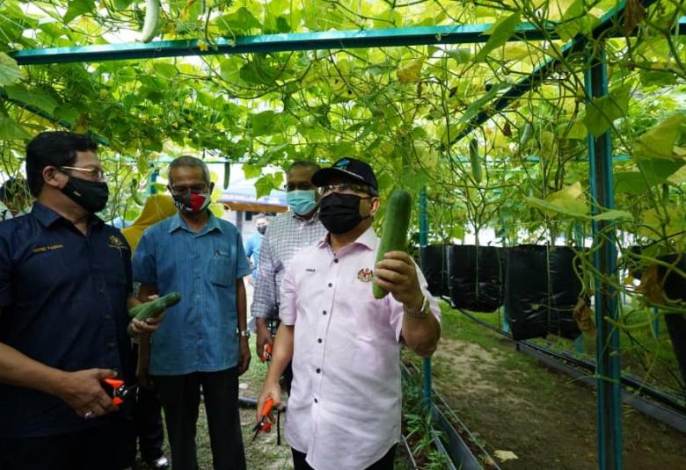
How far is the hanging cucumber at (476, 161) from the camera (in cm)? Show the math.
Opposite edges: (473, 138), (477, 183)
Actual size ≈ 27.1 cm
Size in the image = √((477 − 473)² + (183 − 138)²) = 45 px
Focal length ≈ 420 px
Depth = focal length × actual size / size in the image = 420 × 27.1 / 45 = 252.9 cm
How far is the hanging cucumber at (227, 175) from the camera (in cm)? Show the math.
Opposite edges: (227, 161), (226, 189)
Actual size ≈ 29.0 cm
Size in the image = √((227 − 226)² + (189 − 161)²) = 28 px
Depth = focal length × actual size / size in the image = 420 × 29.0 / 28 = 435.0 cm
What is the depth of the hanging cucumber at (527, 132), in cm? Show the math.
Opposite edges: (530, 123), (522, 145)
Actual size ≈ 12.7 cm
Size in the image = √((530 − 522)² + (145 − 123)²) = 23 px
Depth = focal length × actual size / size in the image = 420 × 12.7 / 23 = 231.9 cm
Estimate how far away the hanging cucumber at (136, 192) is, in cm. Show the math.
Opposite edges: (131, 179), (143, 205)
Actual size ≈ 27.3 cm
Size in the image = √((143 − 131)² + (205 − 179)²) = 29 px
Depth = focal length × actual size / size in the image = 420 × 27.3 / 29 = 395.4 cm
